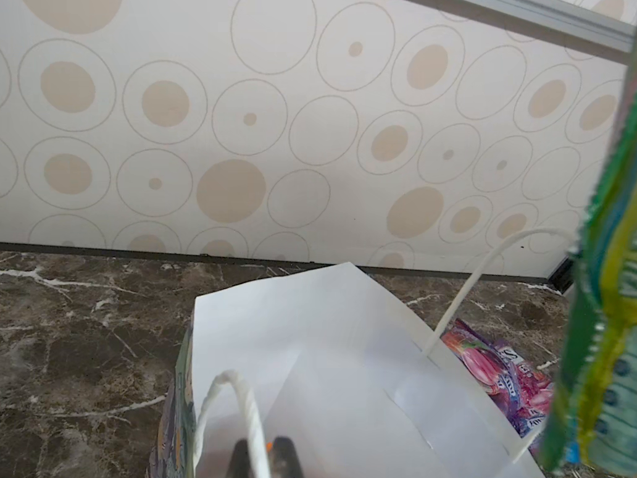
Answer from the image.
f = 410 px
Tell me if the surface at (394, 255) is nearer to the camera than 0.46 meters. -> no
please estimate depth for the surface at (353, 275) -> The distance between the lens and the surface at (353, 275) is 0.269 meters.
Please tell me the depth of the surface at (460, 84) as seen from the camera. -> The range from the camera to the surface at (460, 84) is 0.616 meters.
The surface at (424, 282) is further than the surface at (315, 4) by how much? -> In this image, the surface at (424, 282) is behind the surface at (315, 4) by roughly 0.305 meters.
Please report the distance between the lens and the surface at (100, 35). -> The surface at (100, 35) appears at a camera distance of 0.419 meters.
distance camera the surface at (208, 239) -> The camera sees the surface at (208, 239) at a depth of 0.642 meters.
